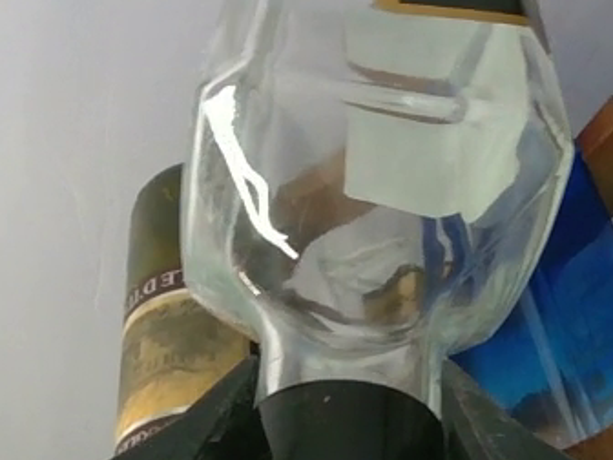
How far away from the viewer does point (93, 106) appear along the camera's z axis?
0.467 metres

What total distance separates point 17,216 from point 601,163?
34.2 centimetres

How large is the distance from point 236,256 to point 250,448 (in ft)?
0.101

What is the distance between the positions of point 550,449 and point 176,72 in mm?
399

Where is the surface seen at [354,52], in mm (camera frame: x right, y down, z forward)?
(8, -29, 134)

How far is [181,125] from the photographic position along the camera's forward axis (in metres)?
0.478

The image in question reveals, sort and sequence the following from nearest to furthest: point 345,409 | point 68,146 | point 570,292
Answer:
1. point 345,409
2. point 570,292
3. point 68,146

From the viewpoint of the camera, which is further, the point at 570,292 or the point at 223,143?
the point at 570,292

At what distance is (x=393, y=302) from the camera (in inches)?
4.76

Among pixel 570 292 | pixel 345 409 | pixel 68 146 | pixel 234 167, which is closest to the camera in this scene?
pixel 345 409

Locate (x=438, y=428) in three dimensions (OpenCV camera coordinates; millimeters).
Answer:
(20, 29, 114)

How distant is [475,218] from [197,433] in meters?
0.055

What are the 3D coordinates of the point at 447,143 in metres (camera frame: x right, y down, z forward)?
(0.023, -0.014, 0.126)

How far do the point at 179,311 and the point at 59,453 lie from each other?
0.315 m

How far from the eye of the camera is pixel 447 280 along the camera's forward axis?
0.123 meters

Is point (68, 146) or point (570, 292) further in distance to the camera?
point (68, 146)

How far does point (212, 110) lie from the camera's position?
0.435 ft

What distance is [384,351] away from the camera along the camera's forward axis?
11.7 cm

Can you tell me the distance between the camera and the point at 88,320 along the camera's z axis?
1.740ft

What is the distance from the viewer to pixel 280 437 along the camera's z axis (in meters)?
0.109

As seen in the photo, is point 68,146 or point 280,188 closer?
point 280,188

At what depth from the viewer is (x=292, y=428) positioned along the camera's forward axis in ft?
0.358

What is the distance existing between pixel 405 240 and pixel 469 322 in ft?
0.057
